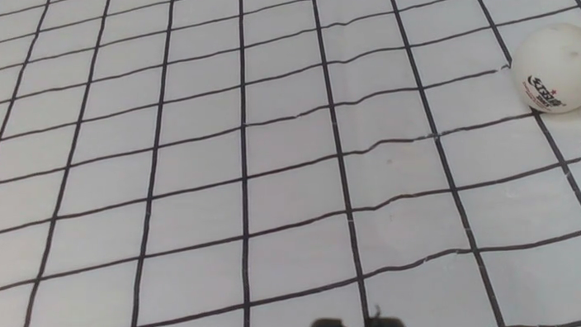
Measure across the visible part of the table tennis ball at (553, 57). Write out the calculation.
True span ~ 3.8 cm
Edges: (539, 30), (578, 106)
Apparent span = sqrt((578 - 539)**2 + (106 - 30)**2) = 85 px
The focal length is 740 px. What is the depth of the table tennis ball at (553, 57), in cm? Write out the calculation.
Depth = focal length * true span / apparent span = 740 * 3.8 / 85 = 33.1 cm
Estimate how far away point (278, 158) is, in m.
0.36
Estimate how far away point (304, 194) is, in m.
0.34
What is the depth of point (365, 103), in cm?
37.6
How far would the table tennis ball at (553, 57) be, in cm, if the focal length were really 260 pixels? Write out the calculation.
Depth = focal length * true span / apparent span = 260 * 3.8 / 85 = 11.6 cm
